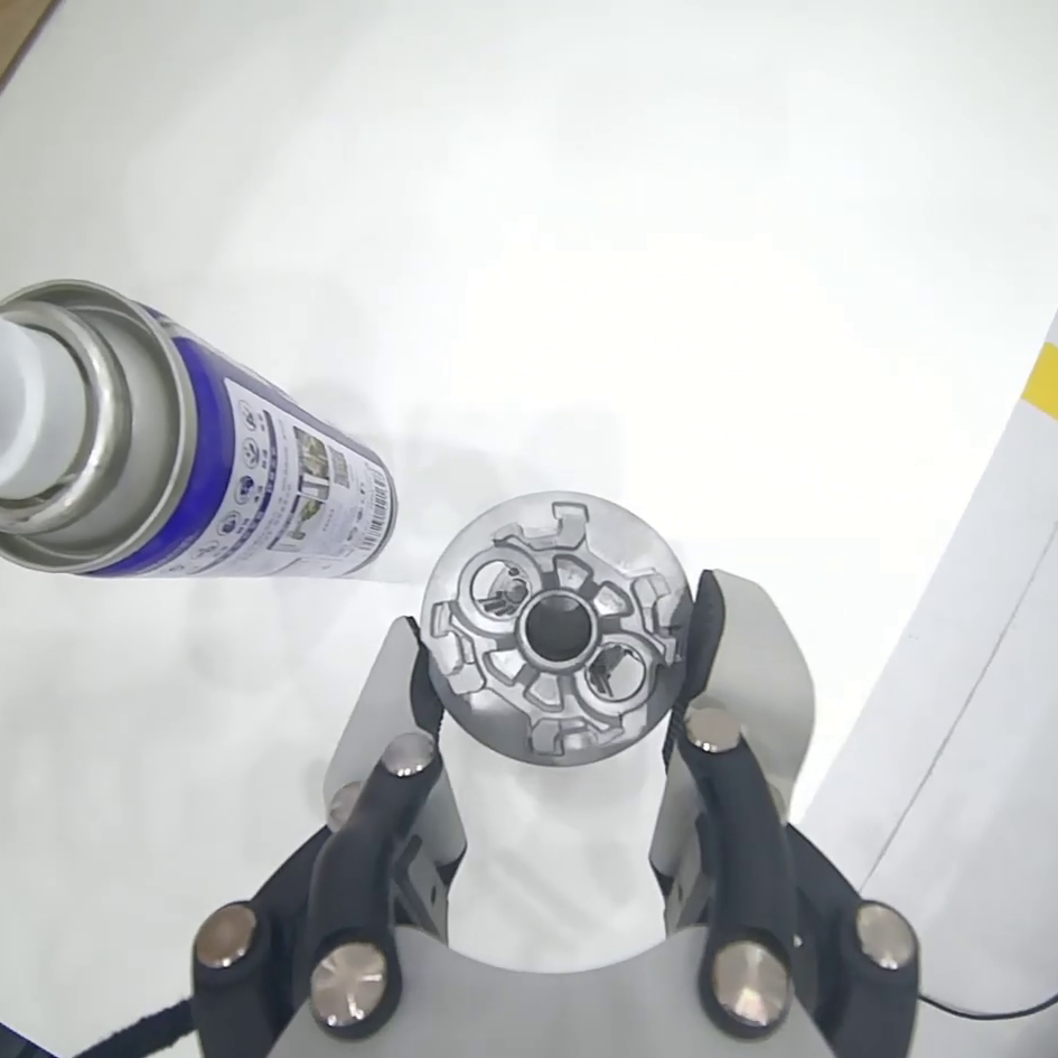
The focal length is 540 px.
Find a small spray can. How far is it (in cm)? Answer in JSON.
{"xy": [87, 437], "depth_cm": 6.6}
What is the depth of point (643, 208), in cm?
15.7
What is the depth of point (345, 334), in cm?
16.2
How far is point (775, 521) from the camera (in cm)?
16.2
